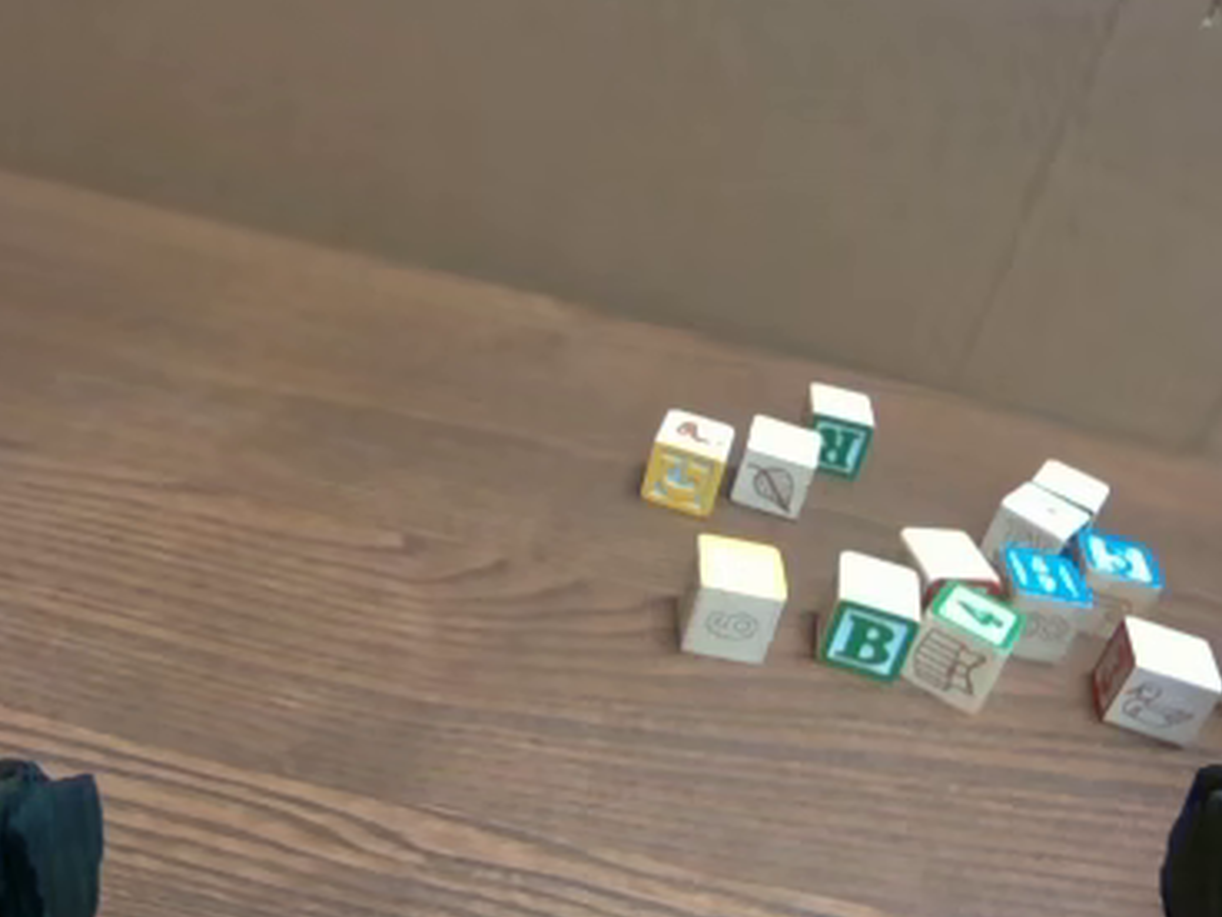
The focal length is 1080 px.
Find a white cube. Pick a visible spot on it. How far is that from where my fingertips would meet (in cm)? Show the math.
Where the fingertips would meet: pixel (582, 827), depth ≈ 9.5 cm
White cube: pixel (738, 593), depth ≈ 36.8 cm
Forward = object depth - fingertip depth = 36.8 - 9.5 = 27.3 cm
Right of the fingertips ≈ 5.0 cm
Down from the fingertips ≈ 1.6 cm
Total distance = sqrt(forward^2 + right^2 + down^2) = sqrt(27.3^2 + 5.0^2 + 1.6^2) = 27.8 cm
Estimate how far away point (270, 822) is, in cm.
28.6
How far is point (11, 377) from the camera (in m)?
0.441
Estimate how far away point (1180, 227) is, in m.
0.571
